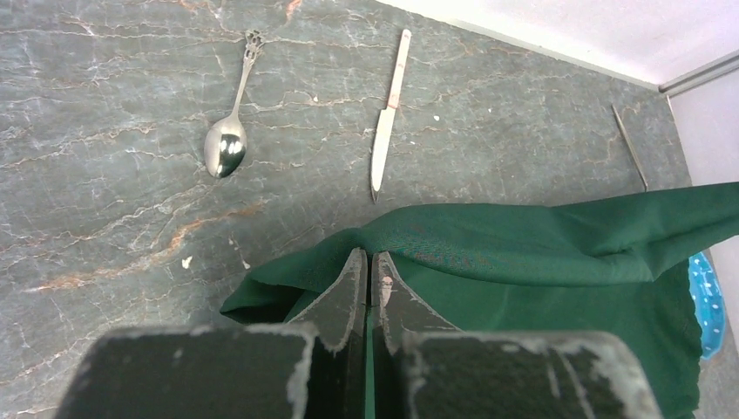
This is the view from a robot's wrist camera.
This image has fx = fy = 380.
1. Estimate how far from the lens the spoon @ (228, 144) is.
about 334 mm
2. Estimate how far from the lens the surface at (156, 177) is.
about 313 mm
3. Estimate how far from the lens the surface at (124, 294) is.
about 285 mm
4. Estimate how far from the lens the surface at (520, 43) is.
about 594 mm
